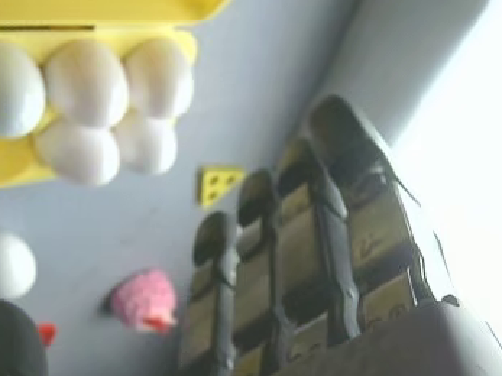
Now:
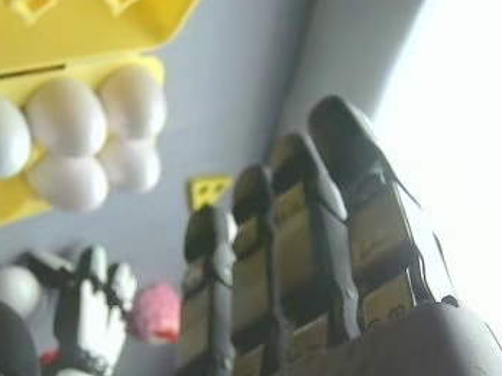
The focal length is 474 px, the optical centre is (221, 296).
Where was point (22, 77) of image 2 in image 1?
[46, 32]
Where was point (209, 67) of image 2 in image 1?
[241, 54]
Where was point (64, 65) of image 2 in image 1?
[93, 27]
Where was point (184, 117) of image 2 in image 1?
[207, 103]
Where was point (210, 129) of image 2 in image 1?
[232, 119]
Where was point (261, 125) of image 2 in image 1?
[283, 123]
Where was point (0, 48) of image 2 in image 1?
out of view
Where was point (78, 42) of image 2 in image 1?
[112, 4]
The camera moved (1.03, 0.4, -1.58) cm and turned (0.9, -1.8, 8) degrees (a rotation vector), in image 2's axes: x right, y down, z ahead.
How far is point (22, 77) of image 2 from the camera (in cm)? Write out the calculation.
Match in image 1: (46, 32)
Lens distortion: small
Without the rotation = (46, 32) rotated by (-0.9, 1.8, -8) degrees = (30, 70)
Disparity in x = 30 − 22 = 8 px, too small to triangulate
Estimated depth ≈ 23.8 cm
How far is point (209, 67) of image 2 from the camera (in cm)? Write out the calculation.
Match in image 1: (241, 54)
Lens distortion: small
Without the rotation = (241, 54) rotated by (-0.9, 1.8, -8) degrees = (223, 62)
Disparity in x = 223 − 209 = 14 px
Pixels from centre = 223 − 221 = 2 px
Depth = (focal length × move right − pixels from centre × move ahead) ÷ disparity = (474 × 1.03 − 2 × (-1.58)) ÷ 14 = (488.22 − (-3.16)) ÷ 14 = 491.38 ÷ 14 = 35.1 cm
